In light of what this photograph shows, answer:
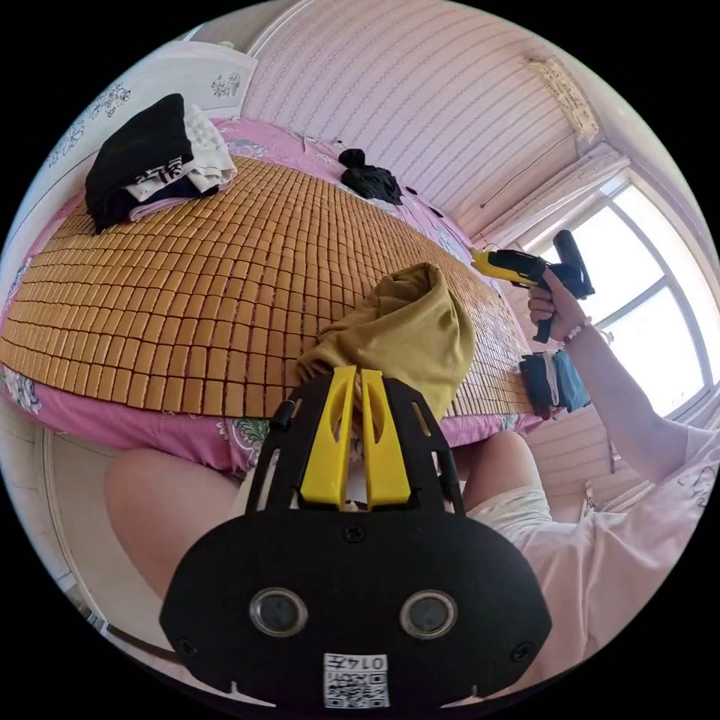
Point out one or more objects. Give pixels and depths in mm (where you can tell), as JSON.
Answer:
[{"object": "yellow long sleeve", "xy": [409, 334]}, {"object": "bamboo mat", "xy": [202, 277], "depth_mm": 256}, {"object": "black garment", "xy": [371, 180], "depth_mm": 775}]

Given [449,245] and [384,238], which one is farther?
[449,245]

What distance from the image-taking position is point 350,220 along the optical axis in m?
0.578

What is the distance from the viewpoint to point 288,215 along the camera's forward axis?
0.426 m

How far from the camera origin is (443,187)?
1515 mm

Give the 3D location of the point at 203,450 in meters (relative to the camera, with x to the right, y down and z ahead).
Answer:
(-0.193, 0.100, 0.202)

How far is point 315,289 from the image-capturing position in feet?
1.205

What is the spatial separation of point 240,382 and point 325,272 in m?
0.276

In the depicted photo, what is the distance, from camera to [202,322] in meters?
0.234

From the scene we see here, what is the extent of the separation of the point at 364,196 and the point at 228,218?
2.270ft

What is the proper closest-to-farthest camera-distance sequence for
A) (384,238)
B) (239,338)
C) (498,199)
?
(239,338) → (384,238) → (498,199)

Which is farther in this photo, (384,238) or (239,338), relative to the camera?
(384,238)

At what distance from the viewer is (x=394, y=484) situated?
0.064 metres

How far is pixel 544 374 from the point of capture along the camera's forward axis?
74.5 centimetres

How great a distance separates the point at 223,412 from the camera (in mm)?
214

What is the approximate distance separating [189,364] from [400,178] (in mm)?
2180

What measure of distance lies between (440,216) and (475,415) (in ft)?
5.564

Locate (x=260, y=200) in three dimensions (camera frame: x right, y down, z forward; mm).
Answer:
(-261, -424, 400)
